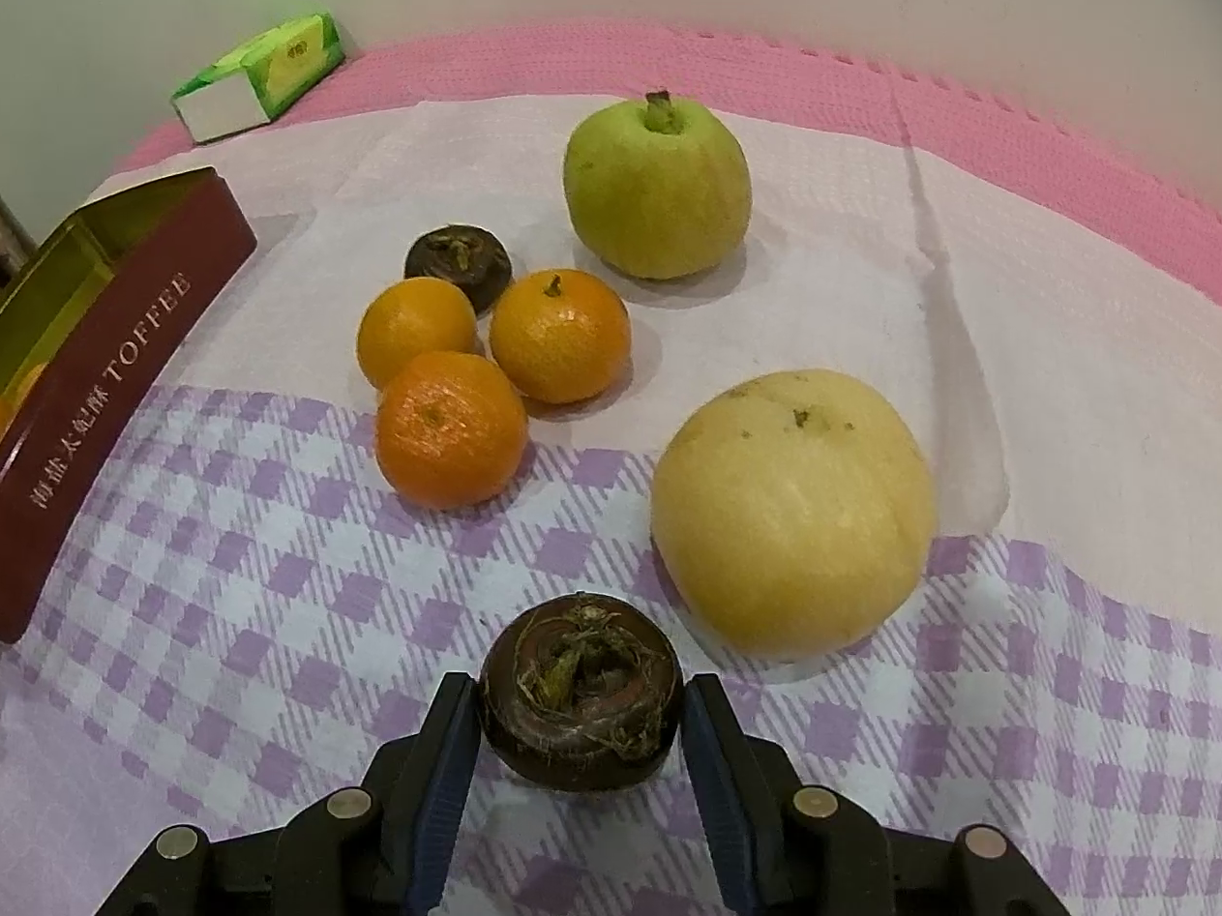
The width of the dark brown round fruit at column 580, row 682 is 3.9 centimetres.
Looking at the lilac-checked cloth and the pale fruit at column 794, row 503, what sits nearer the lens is the pale fruit.
